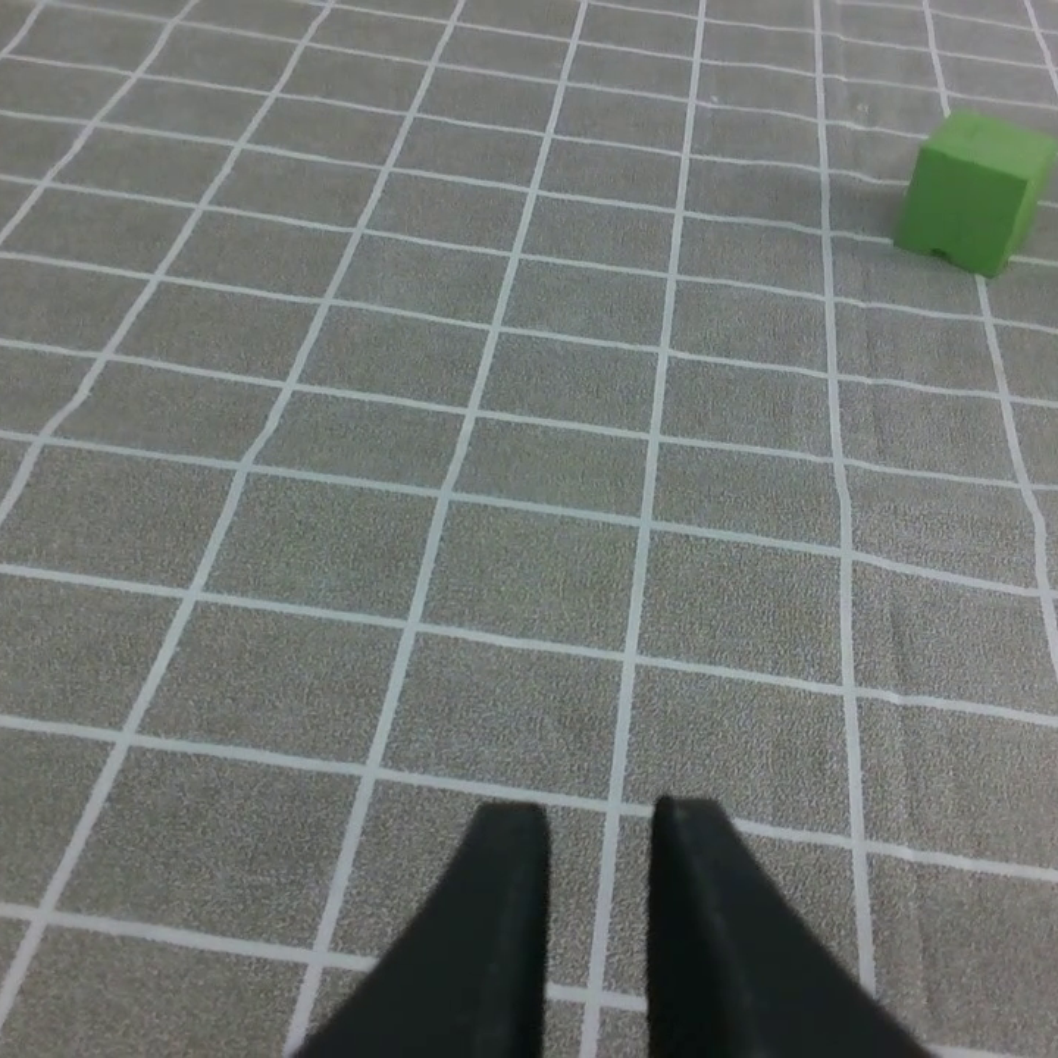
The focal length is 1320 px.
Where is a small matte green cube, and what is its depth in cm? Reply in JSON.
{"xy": [976, 191], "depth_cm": 40.9}
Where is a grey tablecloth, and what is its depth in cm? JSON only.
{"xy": [428, 440], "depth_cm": 33.4}
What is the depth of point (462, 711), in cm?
27.2
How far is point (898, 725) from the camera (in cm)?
28.1
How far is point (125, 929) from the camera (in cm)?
22.9
